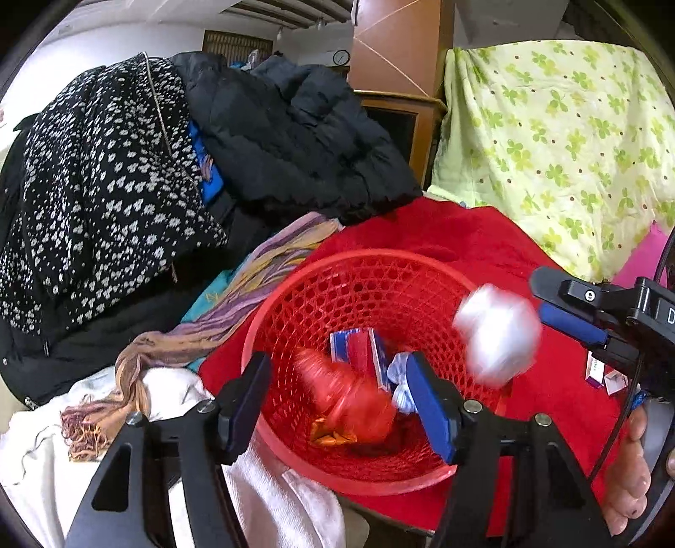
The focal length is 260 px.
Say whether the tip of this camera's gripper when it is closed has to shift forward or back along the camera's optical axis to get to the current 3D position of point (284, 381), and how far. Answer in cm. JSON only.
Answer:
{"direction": "forward", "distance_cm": 11.2}

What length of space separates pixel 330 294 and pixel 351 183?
0.326m

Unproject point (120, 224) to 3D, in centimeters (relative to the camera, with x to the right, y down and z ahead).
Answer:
(-24.8, -7.4, 21.3)

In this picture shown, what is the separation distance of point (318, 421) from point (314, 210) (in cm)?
33.9

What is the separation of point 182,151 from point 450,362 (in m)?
0.463

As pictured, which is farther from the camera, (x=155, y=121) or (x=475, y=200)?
(x=475, y=200)

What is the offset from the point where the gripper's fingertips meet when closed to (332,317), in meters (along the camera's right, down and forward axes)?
(-0.005, 0.000, 0.191)

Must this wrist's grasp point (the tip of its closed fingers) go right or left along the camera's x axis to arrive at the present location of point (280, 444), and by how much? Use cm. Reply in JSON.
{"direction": "left", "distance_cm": 4.0}

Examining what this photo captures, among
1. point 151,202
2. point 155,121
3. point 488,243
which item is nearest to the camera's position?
point 151,202

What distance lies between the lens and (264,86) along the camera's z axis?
1.683 feet

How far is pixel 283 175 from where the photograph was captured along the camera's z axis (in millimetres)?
379

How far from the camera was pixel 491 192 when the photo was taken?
2.906 feet

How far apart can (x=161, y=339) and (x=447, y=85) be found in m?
1.317

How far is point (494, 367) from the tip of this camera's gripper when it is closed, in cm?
9.9

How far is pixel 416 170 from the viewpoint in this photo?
948mm

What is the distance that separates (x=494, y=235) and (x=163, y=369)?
0.824 metres

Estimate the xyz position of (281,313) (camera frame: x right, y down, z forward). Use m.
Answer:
(-0.056, 0.025, 0.260)

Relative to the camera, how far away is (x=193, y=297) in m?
0.351

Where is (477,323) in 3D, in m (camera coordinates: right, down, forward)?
(0.088, 0.021, 0.144)

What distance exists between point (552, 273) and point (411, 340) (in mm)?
242

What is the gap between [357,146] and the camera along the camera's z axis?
51.4cm

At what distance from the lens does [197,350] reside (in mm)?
306

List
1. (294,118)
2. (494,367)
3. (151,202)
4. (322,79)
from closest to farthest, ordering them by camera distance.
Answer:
(494,367), (151,202), (322,79), (294,118)

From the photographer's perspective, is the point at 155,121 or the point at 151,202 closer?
the point at 151,202

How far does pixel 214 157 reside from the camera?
13.12 inches

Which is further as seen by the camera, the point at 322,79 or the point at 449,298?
the point at 322,79

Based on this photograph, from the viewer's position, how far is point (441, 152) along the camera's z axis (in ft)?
3.222
